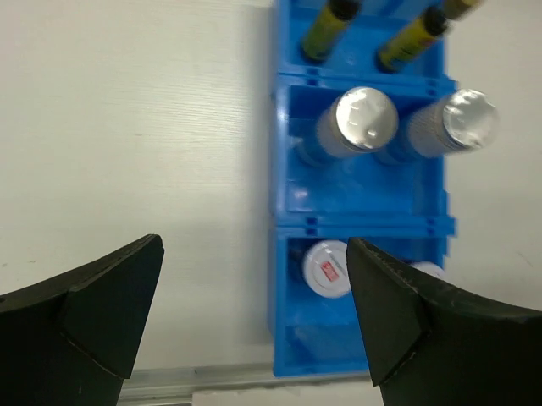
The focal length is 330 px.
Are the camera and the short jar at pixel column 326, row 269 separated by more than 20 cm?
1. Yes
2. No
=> 1. Yes
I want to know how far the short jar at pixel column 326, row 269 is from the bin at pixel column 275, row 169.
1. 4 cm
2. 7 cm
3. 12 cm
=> 3. 12 cm
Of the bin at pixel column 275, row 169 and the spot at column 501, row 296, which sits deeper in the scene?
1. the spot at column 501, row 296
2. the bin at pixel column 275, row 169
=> 1. the spot at column 501, row 296
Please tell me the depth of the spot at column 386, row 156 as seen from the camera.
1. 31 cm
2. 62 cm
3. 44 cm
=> 3. 44 cm
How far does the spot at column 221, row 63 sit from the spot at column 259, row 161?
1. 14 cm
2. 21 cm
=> 1. 14 cm
